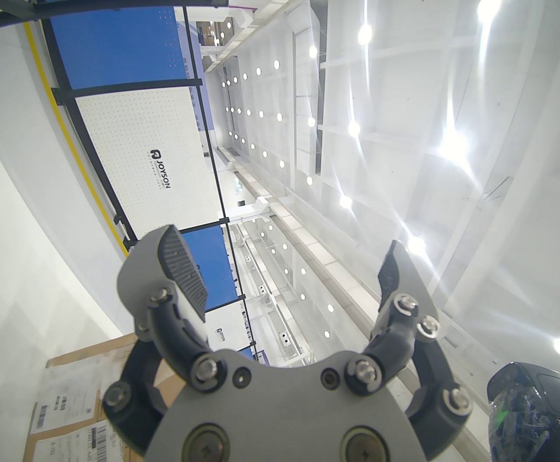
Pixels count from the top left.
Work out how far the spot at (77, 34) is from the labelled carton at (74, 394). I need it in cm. about 251.4 cm
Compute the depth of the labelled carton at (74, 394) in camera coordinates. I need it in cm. about 27.7 cm
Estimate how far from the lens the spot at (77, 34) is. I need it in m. about 1.428 m
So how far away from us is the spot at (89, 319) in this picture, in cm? about 46.3 cm
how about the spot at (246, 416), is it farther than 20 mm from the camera yes
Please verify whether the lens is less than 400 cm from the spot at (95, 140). yes
